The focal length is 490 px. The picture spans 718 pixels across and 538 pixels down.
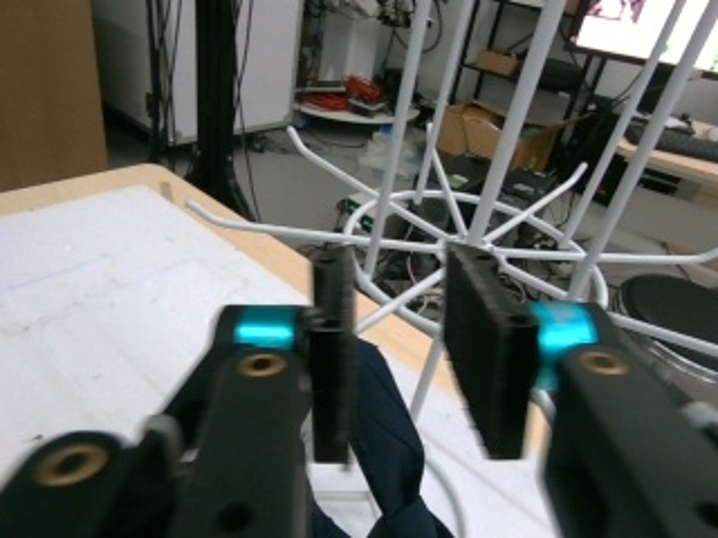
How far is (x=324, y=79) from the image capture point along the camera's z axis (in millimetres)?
3042

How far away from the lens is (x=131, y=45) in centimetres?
204.9

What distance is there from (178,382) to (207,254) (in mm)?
181

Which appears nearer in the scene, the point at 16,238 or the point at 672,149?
the point at 16,238

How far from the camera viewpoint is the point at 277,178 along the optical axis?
7.849ft

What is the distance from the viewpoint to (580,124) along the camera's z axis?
98.90 inches

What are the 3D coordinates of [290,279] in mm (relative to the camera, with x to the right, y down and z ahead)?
(-71, 11, 502)

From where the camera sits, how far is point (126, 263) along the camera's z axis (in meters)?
0.48

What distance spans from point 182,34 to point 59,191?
4.581 ft

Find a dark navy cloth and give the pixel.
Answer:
(384, 438)

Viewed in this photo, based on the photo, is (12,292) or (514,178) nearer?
(12,292)

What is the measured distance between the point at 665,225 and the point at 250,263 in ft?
5.13

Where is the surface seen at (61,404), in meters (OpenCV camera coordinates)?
(-0.207, 0.095, 0.334)

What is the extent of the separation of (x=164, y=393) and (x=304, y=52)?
113.07 inches

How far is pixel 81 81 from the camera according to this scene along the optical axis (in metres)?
1.77

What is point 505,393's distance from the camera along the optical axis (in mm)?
80

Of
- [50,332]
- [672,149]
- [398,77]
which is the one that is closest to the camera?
[50,332]

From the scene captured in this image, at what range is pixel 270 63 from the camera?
8.118ft
